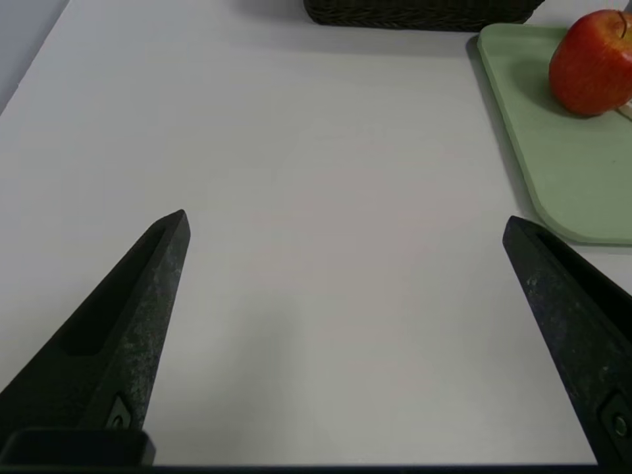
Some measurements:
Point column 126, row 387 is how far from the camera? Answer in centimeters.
7.7 centimeters
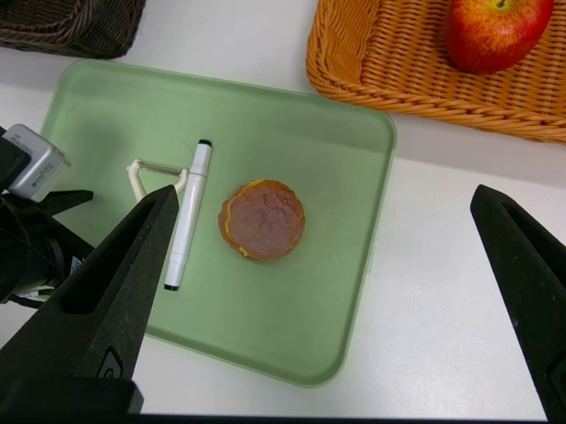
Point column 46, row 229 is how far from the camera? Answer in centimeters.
30.4 centimeters
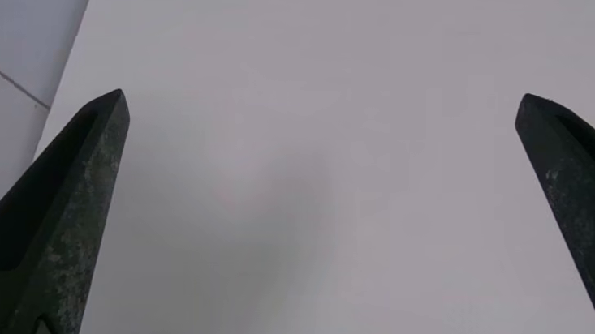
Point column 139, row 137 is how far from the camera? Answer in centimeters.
32.8 centimeters
